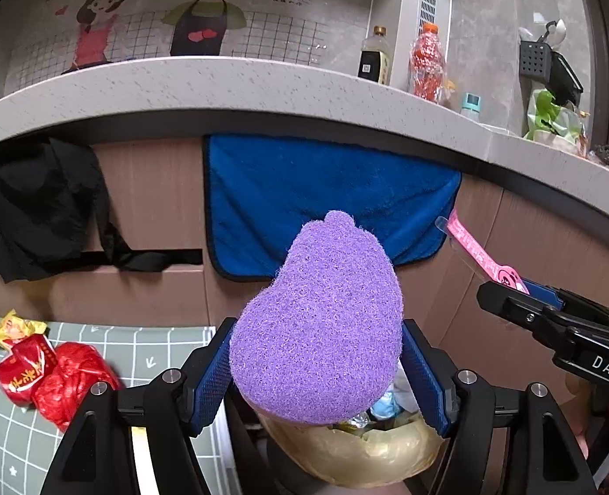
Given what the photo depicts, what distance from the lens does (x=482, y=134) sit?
315mm

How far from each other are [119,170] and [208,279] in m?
0.17

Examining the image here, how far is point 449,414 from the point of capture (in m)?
0.06

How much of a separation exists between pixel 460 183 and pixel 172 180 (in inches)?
15.70

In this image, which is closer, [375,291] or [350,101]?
[375,291]

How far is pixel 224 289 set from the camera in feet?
1.10

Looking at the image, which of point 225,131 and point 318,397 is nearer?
point 318,397

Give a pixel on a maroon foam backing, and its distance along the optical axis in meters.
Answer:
[318,326], 0.098 meters

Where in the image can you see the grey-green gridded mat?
(1, 436)

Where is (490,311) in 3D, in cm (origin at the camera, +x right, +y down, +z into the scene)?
(11.2, 3.9, 13.1)

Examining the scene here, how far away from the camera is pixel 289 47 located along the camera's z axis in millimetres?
674

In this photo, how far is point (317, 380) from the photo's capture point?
0.274 feet

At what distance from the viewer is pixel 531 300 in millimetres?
110

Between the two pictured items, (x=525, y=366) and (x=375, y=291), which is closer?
(x=375, y=291)

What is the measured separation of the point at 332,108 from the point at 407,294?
34.0cm

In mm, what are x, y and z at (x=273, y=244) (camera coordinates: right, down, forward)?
(-36, -4, 312)

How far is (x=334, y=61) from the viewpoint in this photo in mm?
729

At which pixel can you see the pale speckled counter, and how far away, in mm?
(229, 84), 213 mm

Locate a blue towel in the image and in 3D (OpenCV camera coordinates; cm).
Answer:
(318, 190), at (1.5, -6.5, 30.3)

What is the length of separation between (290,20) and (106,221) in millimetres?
806

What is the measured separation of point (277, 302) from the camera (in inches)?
4.14
